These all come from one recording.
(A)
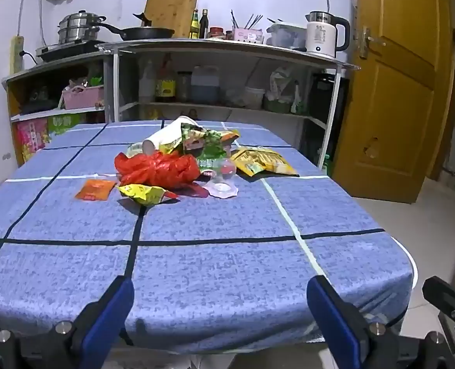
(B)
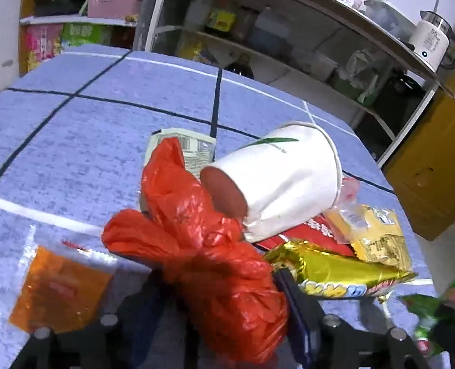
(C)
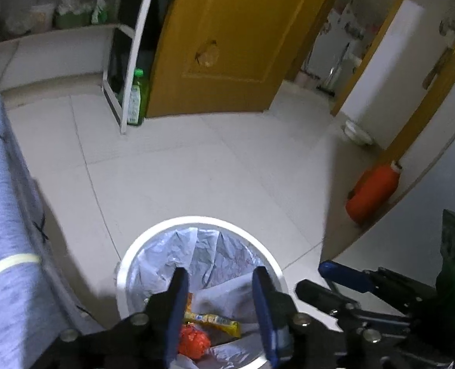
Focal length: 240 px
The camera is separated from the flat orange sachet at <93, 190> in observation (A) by 0.282 m.
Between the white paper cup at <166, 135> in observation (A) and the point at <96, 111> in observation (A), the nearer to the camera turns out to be the white paper cup at <166, 135> in observation (A).
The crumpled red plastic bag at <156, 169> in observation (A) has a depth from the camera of 0.280 m.
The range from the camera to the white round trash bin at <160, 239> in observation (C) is 0.333 m.
